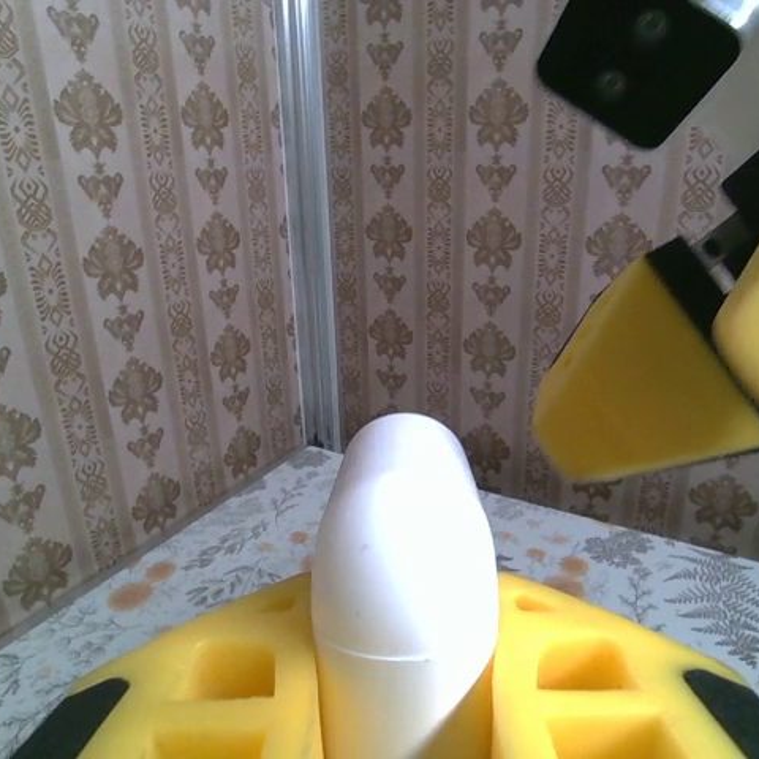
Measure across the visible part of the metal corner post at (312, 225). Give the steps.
Actual size ≈ 5.5 cm
Edges: (288, 227), (329, 224)
Size in pixels = sqrt((329 - 288)^2 + (227 - 224)^2) = 41 px
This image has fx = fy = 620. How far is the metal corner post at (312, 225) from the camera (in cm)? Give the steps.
Distance = focal length * actual size / size in pixels = 620 * 5.5 / 41 = 83.2 cm
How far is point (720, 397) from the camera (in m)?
0.149
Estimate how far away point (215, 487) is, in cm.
78.0
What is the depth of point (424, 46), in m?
0.688
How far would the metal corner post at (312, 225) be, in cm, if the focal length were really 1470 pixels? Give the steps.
Distance = focal length * actual size / size in pixels = 1470 * 5.5 / 41 = 197.2 cm
